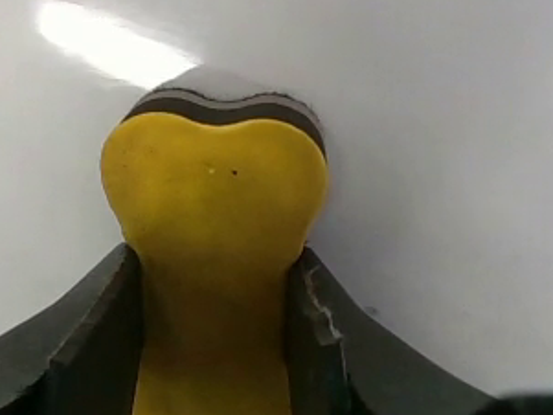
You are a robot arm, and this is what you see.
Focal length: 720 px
[INFO] depth reading for the yellow eraser at pixel (214,221): 13 centimetres
[INFO] depth reading for the spot at pixel (462,298): 16 centimetres
[INFO] distance from camera to the spot at pixel (52,134): 15 centimetres
[INFO] 3D distance between the spot at pixel (125,263) and the yellow eraser at pixel (214,221): 2 centimetres
[INFO] depth of the spot at pixel (54,168): 15 centimetres
